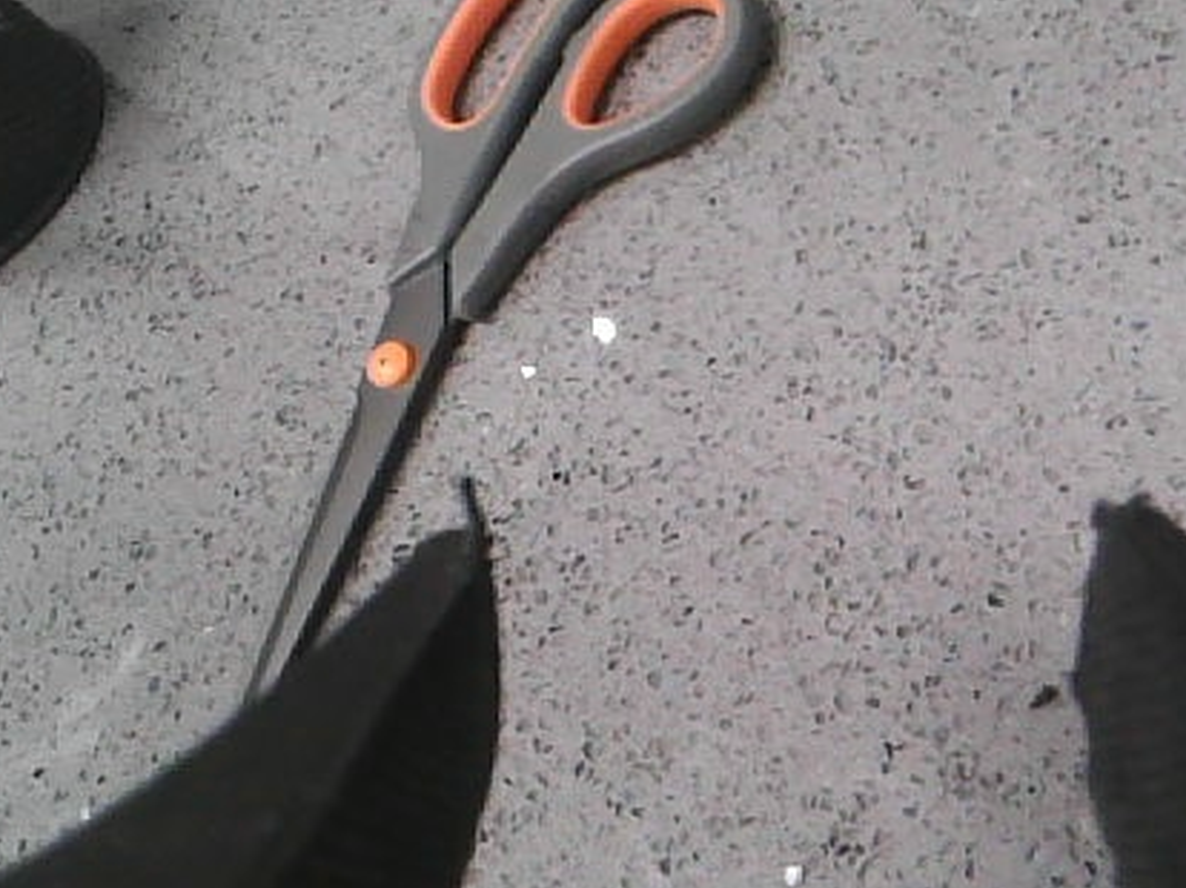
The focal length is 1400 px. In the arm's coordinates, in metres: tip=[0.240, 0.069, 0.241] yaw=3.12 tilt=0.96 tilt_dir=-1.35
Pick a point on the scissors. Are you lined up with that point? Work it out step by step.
Scissors: pixel (511, 167)
Going straight down, the gripper lands at: (1077, 843)
Offset right in the image ~ -0.099 m
Offset up in the image ~ 0.140 m
Image right, in the arm's axes = (cos(yaw), sin(yaw)) = (cos(3.12), sin(3.12)) = (-1.000, 0.022)
Image up, in the arm's axes = (-sin(yaw), cos(yaw)) = (-0.022, -1.000)
Move = offset right * image right + offset up * image up = -0.099 * (-1.000, 0.022) + 0.140 * (-0.022, -1.000) = (0.096, -0.142) m
Goal = tip + move = (0.240, 0.069) + (0.096, -0.142) = (0.336, -0.073) m
Distance to move = sqrt(0.096**2 + (-0.142)**2) = 0.171 m
Lined up (within 0.02 m)? 0.171 >= 0.02, so no
